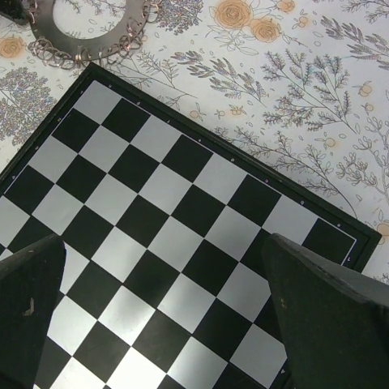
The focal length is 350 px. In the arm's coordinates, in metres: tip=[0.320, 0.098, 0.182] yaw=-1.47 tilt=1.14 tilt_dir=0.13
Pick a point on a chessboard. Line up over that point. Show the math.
Chessboard: at (167, 187)
Going straight down, the gripper lands at: (181, 267)
Error right in the image: about -0.011 m
Error up in the image: about 0.072 m
Image right, in the arm's axes = (cos(yaw), sin(yaw)) = (cos(-1.47), sin(-1.47)) = (0.101, -0.995)
Image up, in the arm's axes = (-sin(yaw), cos(yaw)) = (0.995, 0.101)
Move = error right * image right + error up * image up = -0.011 * (0.101, -0.995) + 0.072 * (0.995, 0.101) = (0.071, 0.018) m
Target = tip + move = (0.320, 0.098) + (0.071, 0.018) = (0.391, 0.116) m
Length of the move = sqrt(0.071^2 + 0.018^2) = 0.073 m
Lined up before moving (within 0.02 m)? 0.073 >= 0.02, so no
